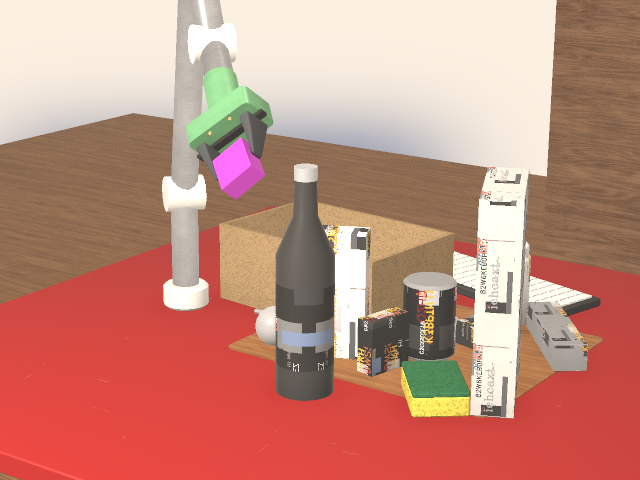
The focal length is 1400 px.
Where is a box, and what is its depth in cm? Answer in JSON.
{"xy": [499, 291], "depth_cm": 170.2}
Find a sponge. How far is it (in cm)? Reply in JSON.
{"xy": [435, 388], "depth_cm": 175.3}
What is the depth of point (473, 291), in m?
2.19
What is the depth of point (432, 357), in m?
1.92
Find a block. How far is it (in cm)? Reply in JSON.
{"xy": [238, 169], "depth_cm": 172.7}
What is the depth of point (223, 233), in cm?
215.0
